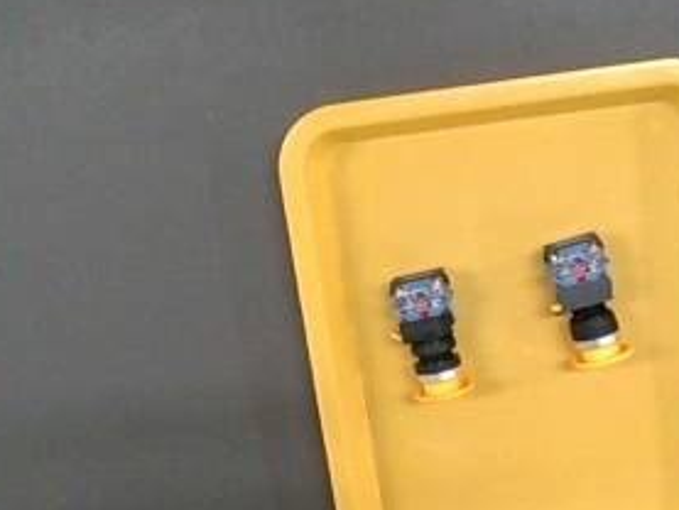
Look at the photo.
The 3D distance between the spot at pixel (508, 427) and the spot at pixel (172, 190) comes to 26.4 cm.
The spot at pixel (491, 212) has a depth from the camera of 58.5 cm.
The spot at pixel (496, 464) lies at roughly 61.2 cm from the camera.
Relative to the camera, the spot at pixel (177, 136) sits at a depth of 60.9 cm.
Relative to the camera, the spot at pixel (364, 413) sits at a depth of 61.3 cm.
